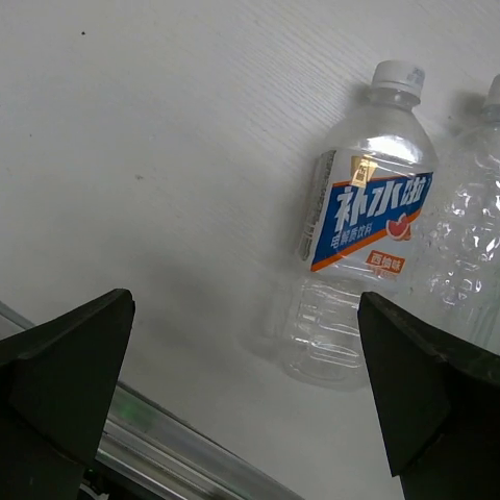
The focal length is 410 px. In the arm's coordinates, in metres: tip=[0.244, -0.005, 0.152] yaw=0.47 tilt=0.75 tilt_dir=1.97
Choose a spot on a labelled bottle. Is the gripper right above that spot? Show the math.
Labelled bottle: at (377, 161)
Going straight down, the gripper lands at: (238, 251)
Offset right in the picture: about 0.074 m
Offset up in the picture: about 0.055 m
Picture right, in the arm's axes = (cos(yaw), sin(yaw)) = (cos(0.47), sin(0.47)) = (0.892, 0.453)
Picture up, in the arm's axes = (-sin(yaw), cos(yaw)) = (-0.453, 0.892)
Move = offset right * picture right + offset up * picture up = 0.074 * (0.892, 0.453) + 0.055 * (-0.453, 0.892) = (0.041, 0.083) m
Goal = tip + move = (0.244, -0.005) + (0.041, 0.083) = (0.285, 0.078) m
Length of the move = sqrt(0.041^2 + 0.083^2) = 0.093 m
Lined up (within 0.02 m)? 0.093 >= 0.02, so no
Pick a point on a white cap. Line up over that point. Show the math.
White cap: at (401, 75)
Going straight down, the gripper lands at: (238, 251)
Offset right in the picture: about 0.092 m
Offset up in the picture: about 0.105 m
Picture right, in the arm's axes = (cos(yaw), sin(yaw)) = (cos(0.47), sin(0.47)) = (0.892, 0.453)
Picture up, in the arm's axes = (-sin(yaw), cos(yaw)) = (-0.453, 0.892)
Move = offset right * picture right + offset up * picture up = 0.092 * (0.892, 0.453) + 0.105 * (-0.453, 0.892) = (0.034, 0.135) m
Goal = tip + move = (0.244, -0.005) + (0.034, 0.135) = (0.278, 0.130) m
Length of the move = sqrt(0.034^2 + 0.135^2) = 0.139 m
Lined up already (within 0.02 m)? 0.139 >= 0.02, so no
